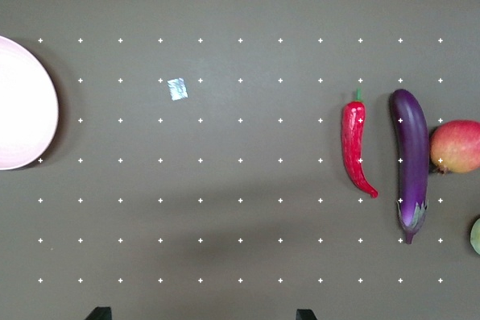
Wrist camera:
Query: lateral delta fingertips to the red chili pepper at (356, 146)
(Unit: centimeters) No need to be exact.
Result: 21 centimetres right.
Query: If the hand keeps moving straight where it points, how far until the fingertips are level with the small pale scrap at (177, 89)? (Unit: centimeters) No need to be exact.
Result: Approximately 34 centimetres.
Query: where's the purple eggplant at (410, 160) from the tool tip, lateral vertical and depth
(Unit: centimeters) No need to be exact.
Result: 30 centimetres right, 9 centimetres up, 32 centimetres forward.
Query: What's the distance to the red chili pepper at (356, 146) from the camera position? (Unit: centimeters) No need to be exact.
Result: Approximately 48 centimetres.
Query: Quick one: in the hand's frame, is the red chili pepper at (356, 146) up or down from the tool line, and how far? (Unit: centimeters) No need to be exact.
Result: 11 centimetres up.
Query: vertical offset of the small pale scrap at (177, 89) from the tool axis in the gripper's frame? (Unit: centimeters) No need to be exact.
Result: 20 centimetres up.
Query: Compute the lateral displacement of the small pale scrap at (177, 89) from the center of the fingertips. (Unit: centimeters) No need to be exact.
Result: 6 centimetres left.
